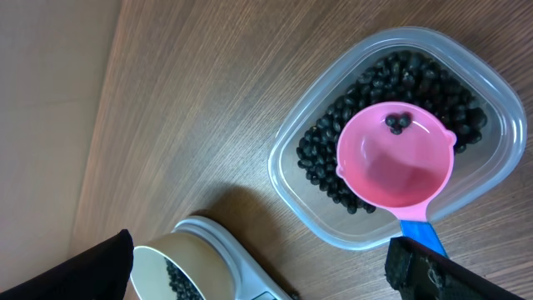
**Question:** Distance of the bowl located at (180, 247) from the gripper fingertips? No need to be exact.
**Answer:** 279 mm.

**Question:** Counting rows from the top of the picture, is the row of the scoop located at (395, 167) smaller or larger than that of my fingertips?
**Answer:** Smaller.

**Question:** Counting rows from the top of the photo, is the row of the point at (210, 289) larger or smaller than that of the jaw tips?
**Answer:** Larger.

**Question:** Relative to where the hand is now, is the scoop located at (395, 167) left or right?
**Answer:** Right.

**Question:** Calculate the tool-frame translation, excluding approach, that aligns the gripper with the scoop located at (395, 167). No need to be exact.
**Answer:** Right 100 mm; down 27 mm.

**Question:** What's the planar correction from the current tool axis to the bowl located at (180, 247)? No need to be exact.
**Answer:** Left 106 mm; down 181 mm.

